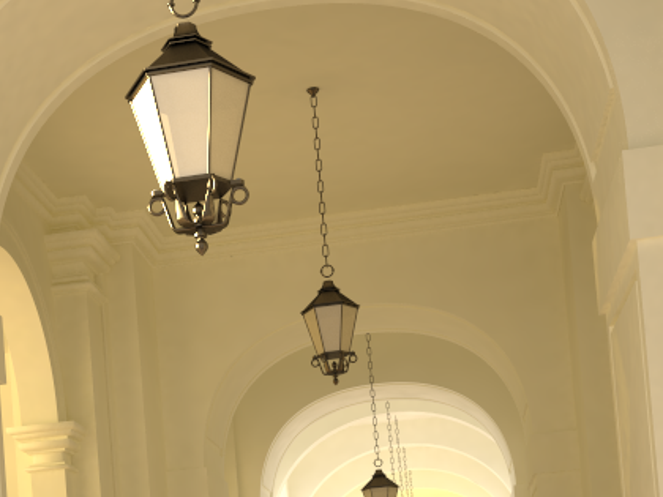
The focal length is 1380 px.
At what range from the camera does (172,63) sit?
17.7 ft

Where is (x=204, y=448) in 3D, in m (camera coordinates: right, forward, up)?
(-1.40, 15.44, -2.18)

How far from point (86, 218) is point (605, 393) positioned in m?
5.56

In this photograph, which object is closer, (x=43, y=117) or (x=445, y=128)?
(x=43, y=117)

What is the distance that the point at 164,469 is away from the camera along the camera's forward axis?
15.2 meters

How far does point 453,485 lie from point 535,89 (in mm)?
24100

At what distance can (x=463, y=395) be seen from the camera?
1981 centimetres

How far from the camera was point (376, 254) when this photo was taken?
51.9ft

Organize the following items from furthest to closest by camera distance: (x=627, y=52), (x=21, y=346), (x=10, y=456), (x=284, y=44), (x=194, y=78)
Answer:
(x=10, y=456)
(x=21, y=346)
(x=284, y=44)
(x=627, y=52)
(x=194, y=78)

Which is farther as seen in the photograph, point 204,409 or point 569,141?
point 204,409

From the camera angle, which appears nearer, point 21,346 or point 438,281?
point 21,346

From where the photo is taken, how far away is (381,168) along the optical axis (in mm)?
14558

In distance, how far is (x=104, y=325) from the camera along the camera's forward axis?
48.0ft

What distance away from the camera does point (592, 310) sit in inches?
566

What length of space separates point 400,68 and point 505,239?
3860 mm

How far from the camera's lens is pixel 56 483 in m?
13.3

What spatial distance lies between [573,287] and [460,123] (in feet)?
6.96

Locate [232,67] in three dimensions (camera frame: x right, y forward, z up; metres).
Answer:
(-0.37, 5.47, 0.65)

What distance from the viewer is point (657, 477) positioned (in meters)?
6.54

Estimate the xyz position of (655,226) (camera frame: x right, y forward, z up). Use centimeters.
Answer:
(149, 682, 8)

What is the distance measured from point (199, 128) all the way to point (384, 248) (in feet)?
34.5

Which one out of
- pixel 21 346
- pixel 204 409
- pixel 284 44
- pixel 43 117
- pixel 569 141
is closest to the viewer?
pixel 43 117

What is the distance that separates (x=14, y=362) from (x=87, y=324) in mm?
953
